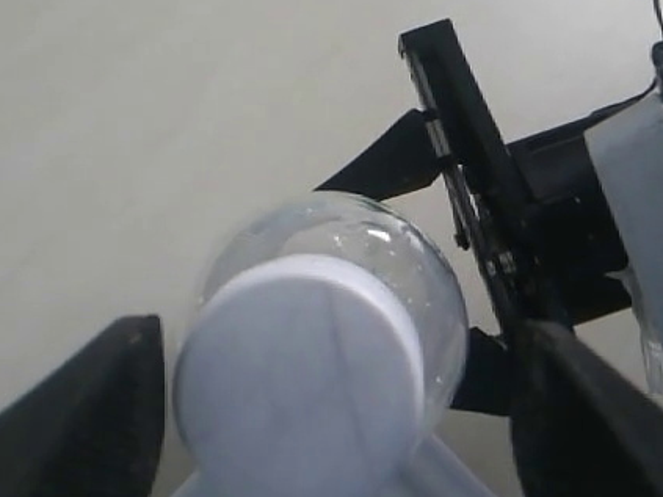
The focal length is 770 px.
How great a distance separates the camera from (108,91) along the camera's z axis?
34.8 cm

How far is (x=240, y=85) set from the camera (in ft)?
1.176

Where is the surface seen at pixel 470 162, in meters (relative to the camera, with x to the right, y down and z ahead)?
(0.043, -0.027, 0.238)

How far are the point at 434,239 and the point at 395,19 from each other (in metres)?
0.113

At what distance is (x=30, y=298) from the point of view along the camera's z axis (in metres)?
0.326

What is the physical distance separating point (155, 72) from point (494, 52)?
0.167 metres

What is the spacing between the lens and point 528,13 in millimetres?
389

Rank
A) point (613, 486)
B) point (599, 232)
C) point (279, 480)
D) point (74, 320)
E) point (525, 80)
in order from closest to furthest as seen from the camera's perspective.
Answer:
1. point (613, 486)
2. point (279, 480)
3. point (599, 232)
4. point (74, 320)
5. point (525, 80)

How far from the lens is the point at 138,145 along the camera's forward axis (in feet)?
1.134

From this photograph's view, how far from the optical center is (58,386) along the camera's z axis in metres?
0.095

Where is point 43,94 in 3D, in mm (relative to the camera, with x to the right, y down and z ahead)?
(-129, -69, 344)

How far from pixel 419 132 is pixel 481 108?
0.070 feet

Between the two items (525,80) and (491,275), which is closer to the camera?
(491,275)

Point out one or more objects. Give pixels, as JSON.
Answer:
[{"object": "white bottle cap", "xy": [298, 384]}]

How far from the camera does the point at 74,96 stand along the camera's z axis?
34.6cm

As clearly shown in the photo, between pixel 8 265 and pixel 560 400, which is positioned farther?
pixel 8 265

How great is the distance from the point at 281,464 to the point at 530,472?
0.036 metres

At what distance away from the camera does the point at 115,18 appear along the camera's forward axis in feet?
1.168
